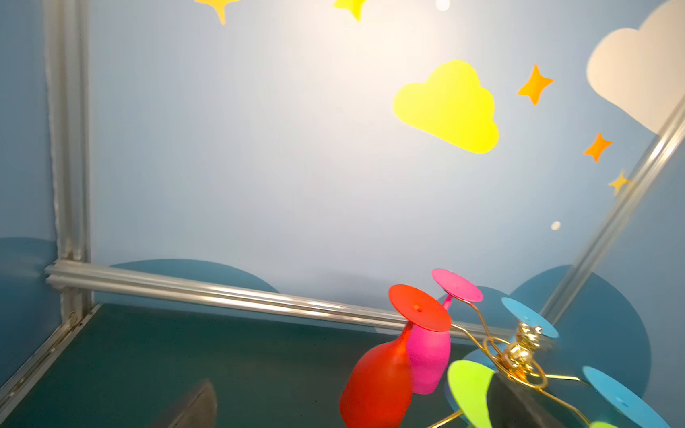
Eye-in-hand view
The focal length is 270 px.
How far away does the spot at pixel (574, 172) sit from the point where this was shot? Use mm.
658 mm
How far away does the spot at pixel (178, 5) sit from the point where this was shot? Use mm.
412 mm
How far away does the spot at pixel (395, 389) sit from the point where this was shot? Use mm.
283 mm
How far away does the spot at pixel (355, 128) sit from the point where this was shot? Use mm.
519 mm
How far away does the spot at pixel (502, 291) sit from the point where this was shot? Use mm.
763 mm
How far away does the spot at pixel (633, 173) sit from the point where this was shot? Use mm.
692 mm
